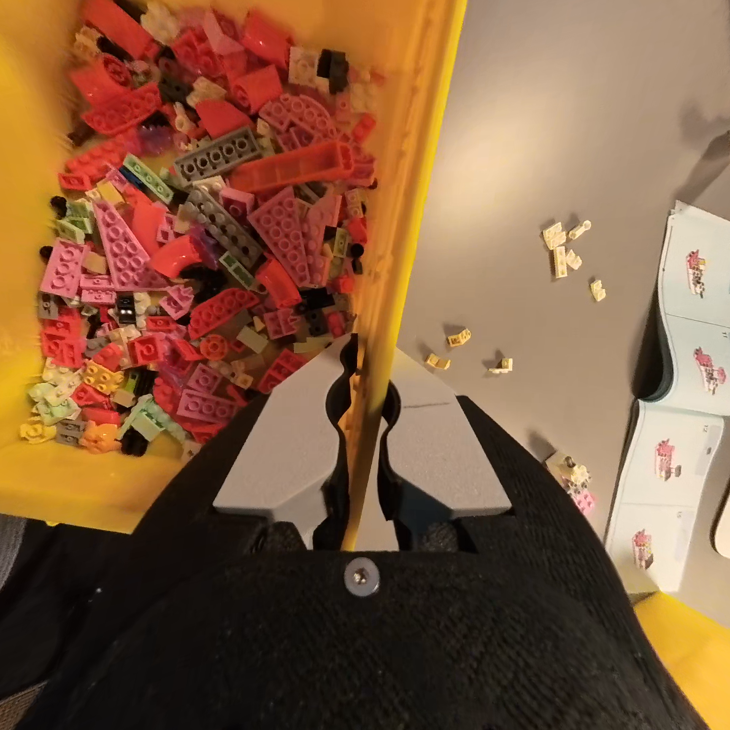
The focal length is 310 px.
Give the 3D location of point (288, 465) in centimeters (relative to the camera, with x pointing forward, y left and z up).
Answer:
(7.4, 1.8, -2.4)

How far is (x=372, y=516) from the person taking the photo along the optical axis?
0.23m

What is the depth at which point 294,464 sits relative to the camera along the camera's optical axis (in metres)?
0.07

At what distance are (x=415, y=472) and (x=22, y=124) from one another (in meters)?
0.25

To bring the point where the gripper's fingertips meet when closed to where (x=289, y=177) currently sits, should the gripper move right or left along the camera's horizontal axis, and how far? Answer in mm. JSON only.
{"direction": "left", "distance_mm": 41}

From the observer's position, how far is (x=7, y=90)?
0.15 meters

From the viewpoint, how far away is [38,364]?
7.27 inches

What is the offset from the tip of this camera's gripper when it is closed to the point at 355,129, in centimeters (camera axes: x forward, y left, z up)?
(2.4, 0.5, 12.3)

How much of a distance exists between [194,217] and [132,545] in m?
0.18

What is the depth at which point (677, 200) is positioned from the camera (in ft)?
0.93

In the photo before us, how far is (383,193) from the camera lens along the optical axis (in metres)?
0.17

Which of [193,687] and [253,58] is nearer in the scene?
[193,687]

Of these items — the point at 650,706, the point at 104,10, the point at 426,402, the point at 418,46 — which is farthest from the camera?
the point at 104,10

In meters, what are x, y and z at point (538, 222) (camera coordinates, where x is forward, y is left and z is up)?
(0.246, -0.140, 0.115)

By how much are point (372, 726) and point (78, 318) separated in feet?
0.78

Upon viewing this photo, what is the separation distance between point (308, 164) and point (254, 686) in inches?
7.90

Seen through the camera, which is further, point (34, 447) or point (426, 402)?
point (34, 447)

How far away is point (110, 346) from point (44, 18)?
0.543ft

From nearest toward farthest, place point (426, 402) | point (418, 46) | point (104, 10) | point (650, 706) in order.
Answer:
point (650, 706), point (426, 402), point (418, 46), point (104, 10)

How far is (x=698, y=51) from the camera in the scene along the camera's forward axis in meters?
0.27

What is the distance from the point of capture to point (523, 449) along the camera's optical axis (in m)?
0.08

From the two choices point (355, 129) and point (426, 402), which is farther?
point (355, 129)

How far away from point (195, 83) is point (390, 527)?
1.021ft

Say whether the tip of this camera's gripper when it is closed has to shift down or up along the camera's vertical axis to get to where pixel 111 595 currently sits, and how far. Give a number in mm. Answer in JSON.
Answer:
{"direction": "down", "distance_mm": 52}

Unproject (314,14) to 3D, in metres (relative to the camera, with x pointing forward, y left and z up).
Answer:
(0.161, 0.026, 0.184)

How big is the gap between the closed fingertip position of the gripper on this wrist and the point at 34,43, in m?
0.22

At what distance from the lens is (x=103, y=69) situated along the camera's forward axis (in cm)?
16.5
